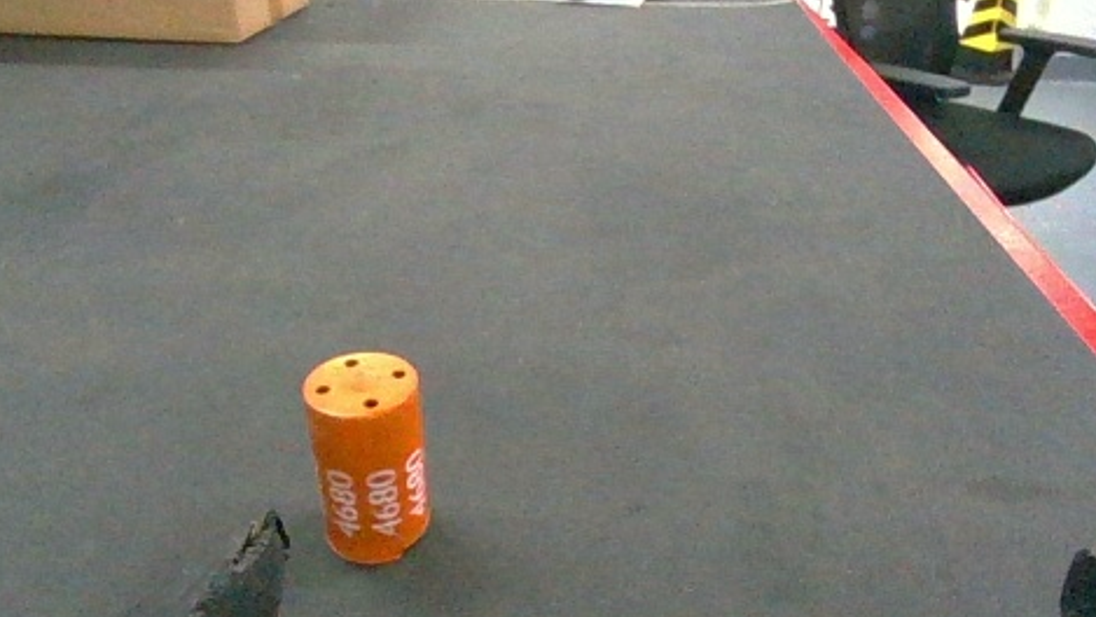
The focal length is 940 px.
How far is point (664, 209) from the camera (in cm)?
75.0
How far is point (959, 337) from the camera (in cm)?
57.8
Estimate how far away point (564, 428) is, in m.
0.48
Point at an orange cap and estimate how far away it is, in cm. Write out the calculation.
Position in the image: (370, 454)
Edge pixels: (356, 351), (383, 565)
Size in the image = √((383 − 356)² + (565 − 351)²) = 216 px
Actual size ≈ 9.0 cm
Depth = focal length × actual size / size in the image = 940 × 9.0 / 216 = 39.2 cm
